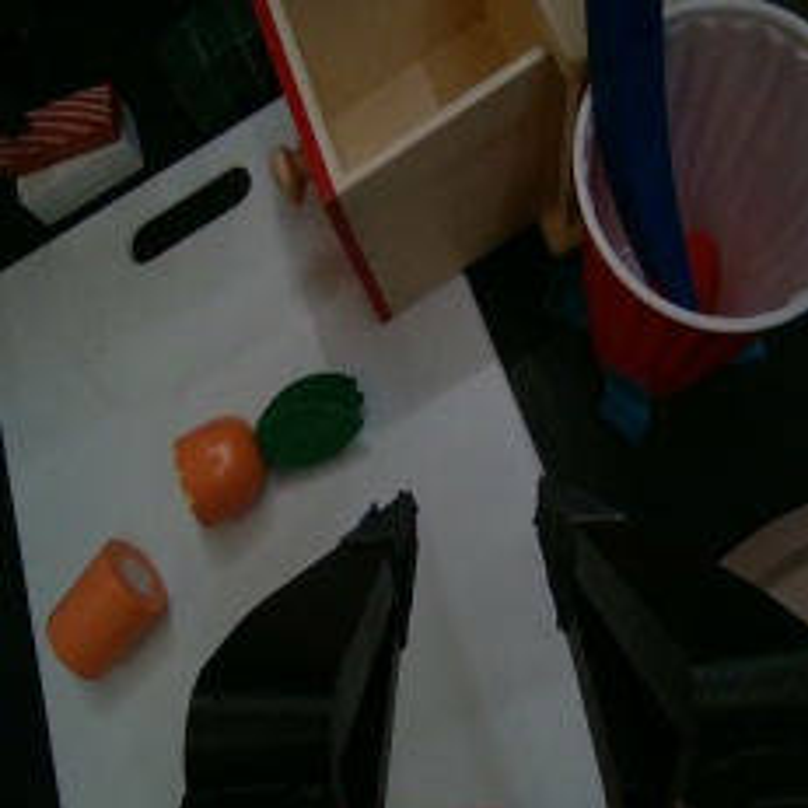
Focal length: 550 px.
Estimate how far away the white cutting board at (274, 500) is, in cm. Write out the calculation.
True size ≈ 27.9 cm
Edge pixels: (23, 541), (538, 459)
Size in the image = √((538 - 23)² + (541 - 459)²) = 521 px
Depth = focal length · true size / size in the image = 550 · 27.9 / 521 = 29.5 cm
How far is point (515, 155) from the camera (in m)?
0.246
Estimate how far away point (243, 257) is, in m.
0.320
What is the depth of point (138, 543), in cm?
28.8
